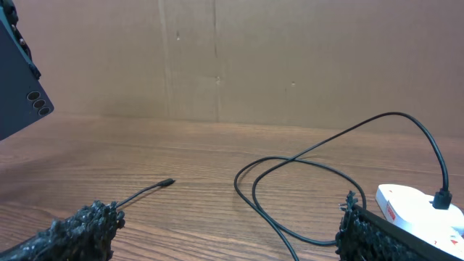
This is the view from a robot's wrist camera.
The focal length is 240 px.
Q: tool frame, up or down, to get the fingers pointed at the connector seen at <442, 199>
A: It's down in the gripper's frame.
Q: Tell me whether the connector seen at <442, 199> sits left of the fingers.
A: no
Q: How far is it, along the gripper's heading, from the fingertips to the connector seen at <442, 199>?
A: Around 5.3 in forward.
